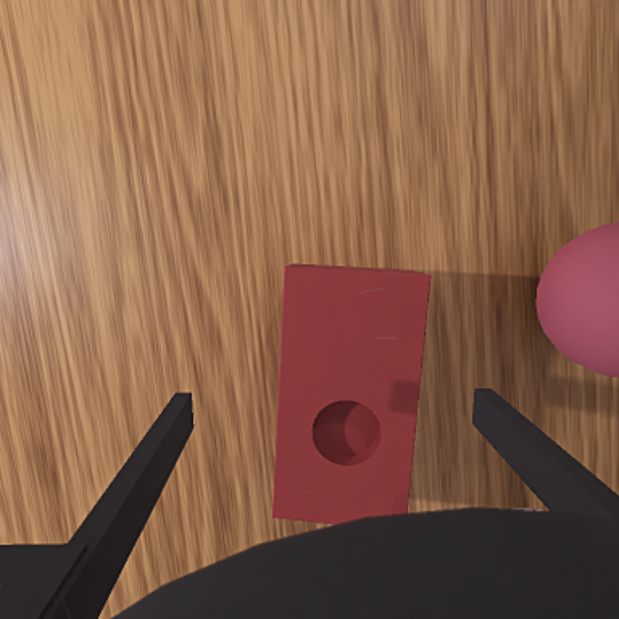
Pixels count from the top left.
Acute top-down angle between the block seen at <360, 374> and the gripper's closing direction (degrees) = 86
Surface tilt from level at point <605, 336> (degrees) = 48
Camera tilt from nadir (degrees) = 9
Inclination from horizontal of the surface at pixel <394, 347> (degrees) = 0
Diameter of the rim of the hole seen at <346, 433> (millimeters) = 26
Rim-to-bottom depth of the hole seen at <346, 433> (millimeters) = 8
